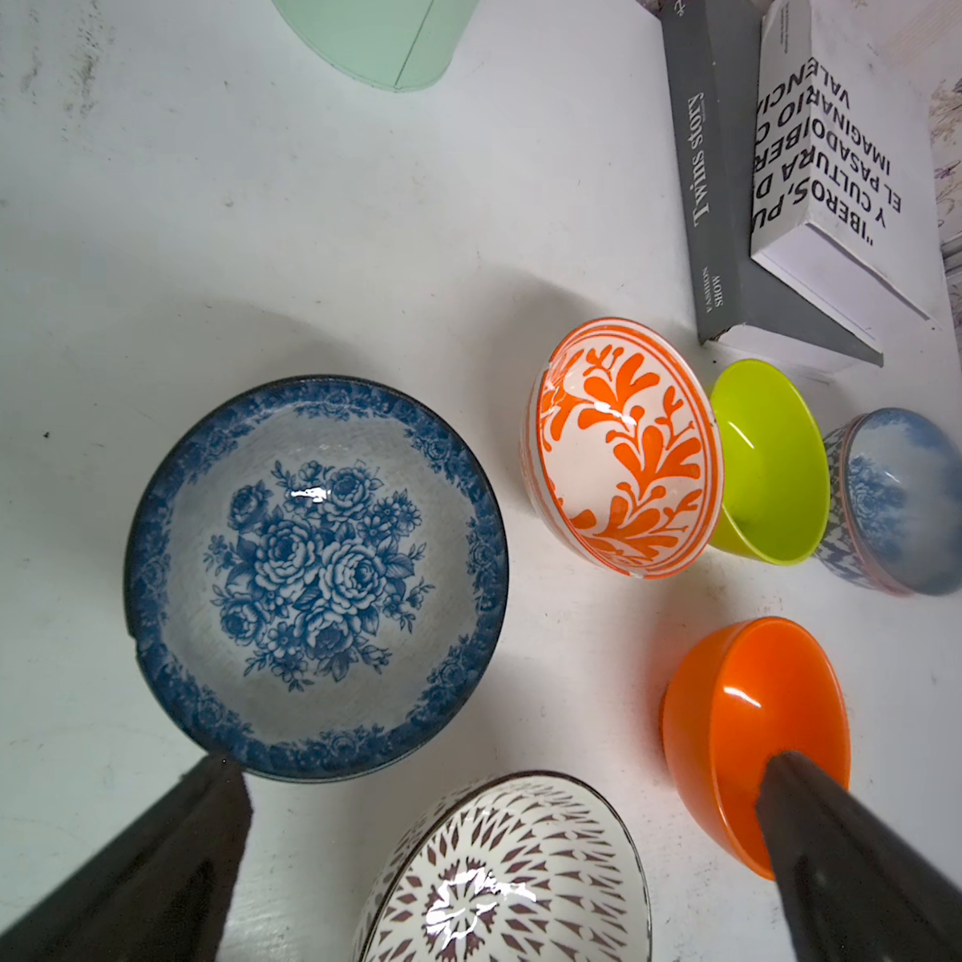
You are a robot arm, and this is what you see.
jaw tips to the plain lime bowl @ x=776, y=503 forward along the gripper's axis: 24 centimeters
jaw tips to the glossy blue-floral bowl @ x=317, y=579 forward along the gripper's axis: 11 centimeters
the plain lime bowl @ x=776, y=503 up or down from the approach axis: down
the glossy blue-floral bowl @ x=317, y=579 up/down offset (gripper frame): 4 centimeters down
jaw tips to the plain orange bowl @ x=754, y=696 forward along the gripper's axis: 16 centimeters
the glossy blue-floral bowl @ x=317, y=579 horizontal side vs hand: left
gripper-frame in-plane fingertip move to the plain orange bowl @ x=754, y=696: 14 centimeters right, then 16 centimeters down
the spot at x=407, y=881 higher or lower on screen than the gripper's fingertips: lower
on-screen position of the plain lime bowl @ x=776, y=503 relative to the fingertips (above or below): above
